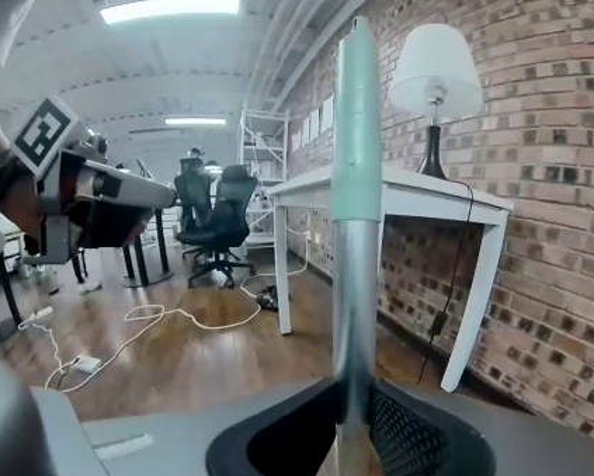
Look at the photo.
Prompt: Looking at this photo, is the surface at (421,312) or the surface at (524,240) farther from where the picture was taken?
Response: surface at (421,312)

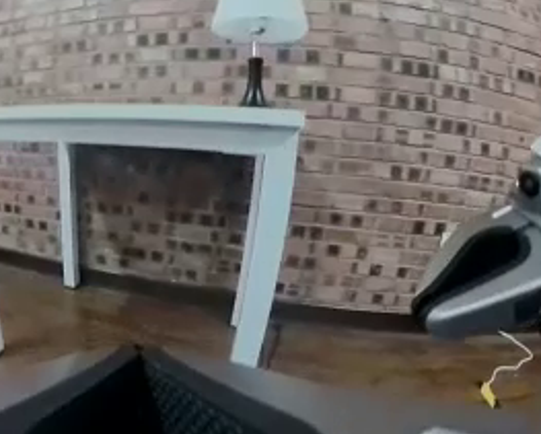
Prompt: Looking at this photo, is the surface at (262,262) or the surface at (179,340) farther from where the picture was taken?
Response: surface at (179,340)

